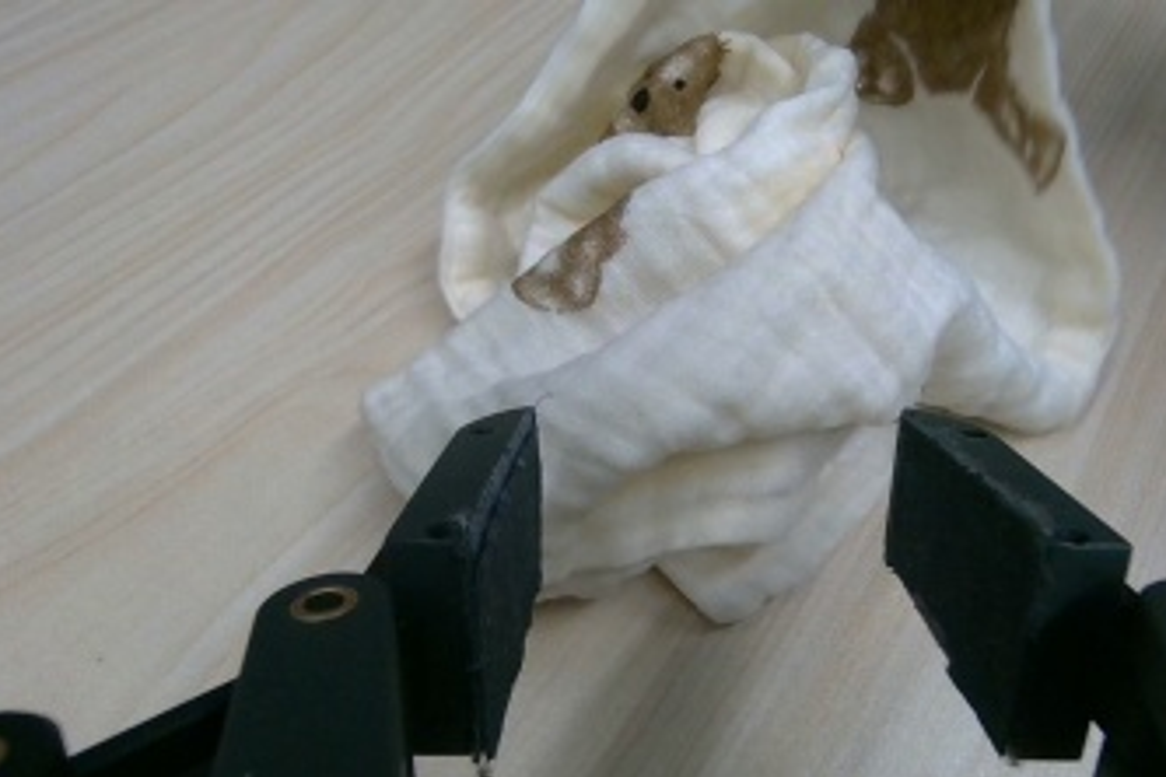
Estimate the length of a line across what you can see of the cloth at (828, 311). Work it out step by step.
True span: about 15.2 cm
Edge pixels: (453, 311), (1115, 311)
Span in pixels = 1115 - 453 = 662 px
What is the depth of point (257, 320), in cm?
17.5
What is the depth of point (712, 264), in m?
0.13
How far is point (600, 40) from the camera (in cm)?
15.5
